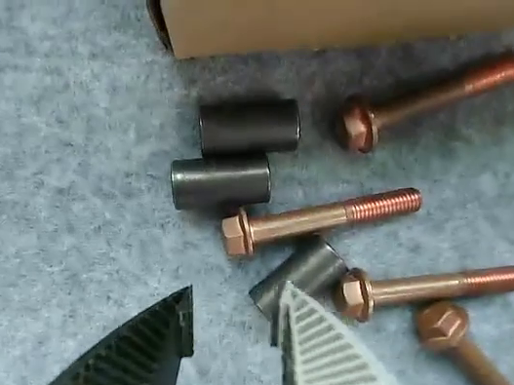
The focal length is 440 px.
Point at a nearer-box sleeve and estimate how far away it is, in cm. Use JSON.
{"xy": [251, 128], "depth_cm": 14.3}
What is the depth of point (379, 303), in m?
0.16
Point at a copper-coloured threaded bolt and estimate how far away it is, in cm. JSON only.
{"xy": [434, 287], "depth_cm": 16.0}
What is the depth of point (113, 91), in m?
0.15
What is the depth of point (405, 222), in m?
0.16
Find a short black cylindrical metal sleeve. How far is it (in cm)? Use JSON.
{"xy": [305, 273], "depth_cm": 15.1}
